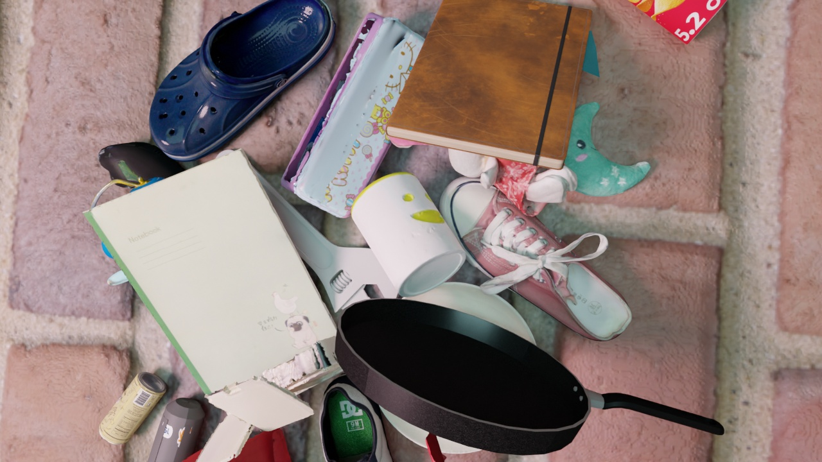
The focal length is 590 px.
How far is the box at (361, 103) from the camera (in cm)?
63.6
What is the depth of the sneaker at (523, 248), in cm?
60.9
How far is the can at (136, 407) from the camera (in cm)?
69.0
